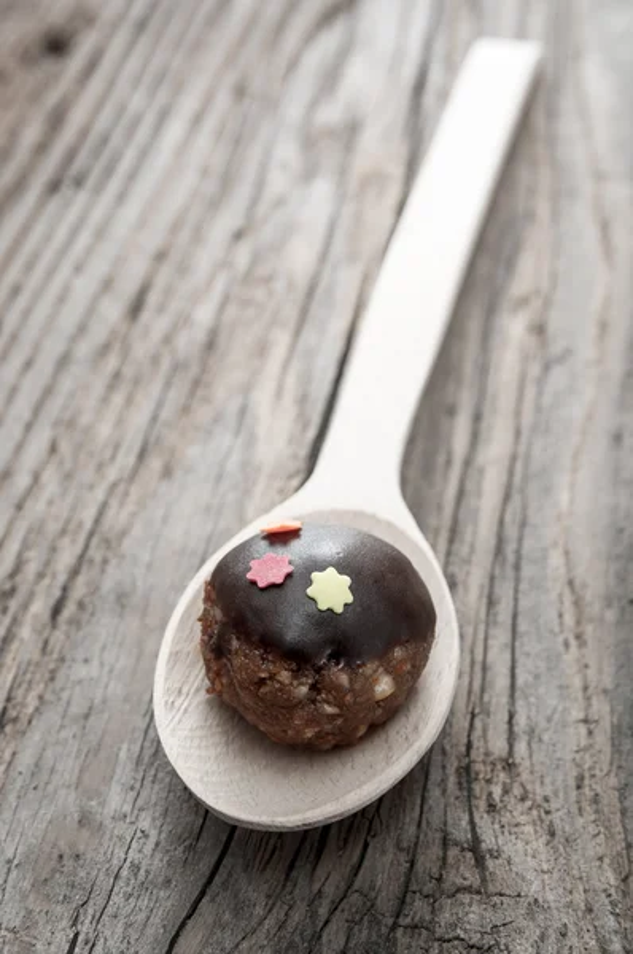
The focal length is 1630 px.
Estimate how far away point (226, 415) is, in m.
0.343
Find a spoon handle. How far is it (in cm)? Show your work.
Location: (425, 271)
Edges: (342, 496), (508, 42)
Apparent size = sqrt((508 - 342)^2 + (496 - 42)^2) = 483 px
Real size: about 10.3 cm
Depth = focal length * real size / apparent size = 1630 * 10.3 / 483 = 34.8 cm
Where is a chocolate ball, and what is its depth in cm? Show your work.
Location: (315, 633)
Edges: (201, 644), (434, 619)
Apparent size = sqrt((434 - 201)^2 + (644 - 619)^2) = 234 px
Real size: about 3.9 cm
Depth = focal length * real size / apparent size = 1630 * 3.9 / 234 = 27.2 cm
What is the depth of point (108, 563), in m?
0.316
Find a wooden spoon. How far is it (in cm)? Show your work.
Location: (365, 485)
Edges: (256, 822), (504, 40)
Apparent size = sqrt((504 - 256)^2 + (822 - 40)^2) = 820 px
Real size: about 15.7 cm
Depth = focal length * real size / apparent size = 1630 * 15.7 / 820 = 31.2 cm
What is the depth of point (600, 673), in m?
0.297
